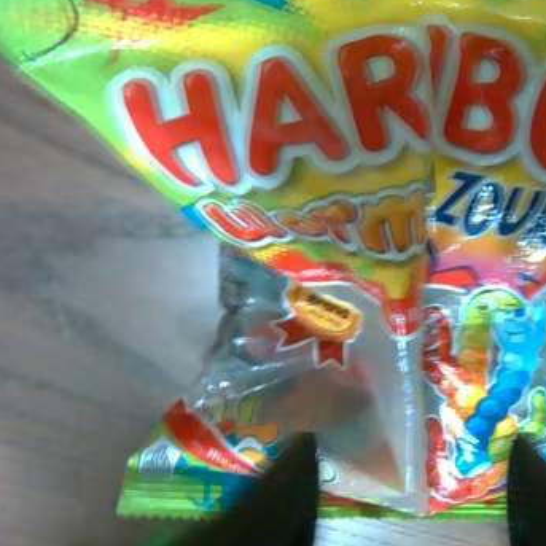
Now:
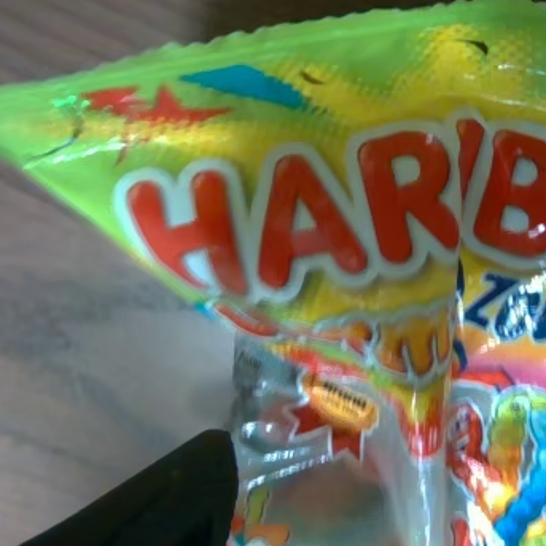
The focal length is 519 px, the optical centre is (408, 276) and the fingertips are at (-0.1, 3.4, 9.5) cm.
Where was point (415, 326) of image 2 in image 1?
[395, 206]
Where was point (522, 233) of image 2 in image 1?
[486, 130]
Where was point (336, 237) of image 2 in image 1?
[319, 128]
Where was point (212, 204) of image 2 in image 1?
[202, 101]
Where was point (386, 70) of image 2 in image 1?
out of view
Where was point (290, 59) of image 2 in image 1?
out of view
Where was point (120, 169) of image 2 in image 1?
[113, 68]
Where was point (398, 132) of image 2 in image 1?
[373, 35]
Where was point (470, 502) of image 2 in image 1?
[443, 403]
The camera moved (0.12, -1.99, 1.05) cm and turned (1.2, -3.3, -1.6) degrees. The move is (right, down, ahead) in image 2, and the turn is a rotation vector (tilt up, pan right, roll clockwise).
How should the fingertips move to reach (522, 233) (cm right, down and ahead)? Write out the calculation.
Same point in image 1: (486, 130)
Lens distortion: small
Corrected for the turn = (486, 130) rotated by (-1.2, 3.3, 1.6) degrees = (520, 143)
Disparity in y = 143 - 233 = -90 px
Pixels from centre = 143 - 276 = -133 px
Depth = (focal length * move down - pixels from centre * move ahead) / disparity = (519 * (-1.99) - (-133) * 1.05) / (-90) = (-1032.81 - (-139.65)) / (-90) = -893.16 / (-90) = 9.9 cm
Right of the camera = (x - centre x) * depth / focal length = (522 - 408) * 9.9 / 519 = 2.2 cm
Down from the camera = (y - centre y) * depth / focal length = (233 - 276) * 9.9 / 519 = -0.8 cm
Offset = (right, down, depth) - fingertips = (2.2, -0.8, 9.9) - (-0.1, 3.4, 9.5) = (2.3, -4.2, 0.4) cm
Is that point where the fingertips would close? no
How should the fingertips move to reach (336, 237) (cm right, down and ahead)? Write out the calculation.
Same point in image 1: (319, 128)
Lens distortion: small
Corrected for the turn = (319, 128) rotated by (-1.2, 3.3, 1.6) degrees = (354, 139)
Disparity in y = 139 - 237 = -98 px
Pixels from centre = 139 - 276 = -137 px
Depth = (focal length * move down - pixels from centre * move ahead) / disparity = (519 * (-1.99) - (-137) * 1.05) / (-98) = (-1032.81 - (-143.85)) / (-98) = -888.96 / (-98) = 9.1 cm
Right of the camera = (x - centre x) * depth / focal length = (336 - 408) * 9.1 / 519 = -1.3 cm
Down from the camera = (y - centre y) * depth / focal length = (237 - 276) * 9.1 / 519 = -0.7 cm
Offset = (right, down, depth) - fingertips = (-1.3, -0.7, 9.1) - (-0.1, 3.4, 9.5) = (-1.2, -4.1, -0.4) cm
Is that point where the fingertips would close? no
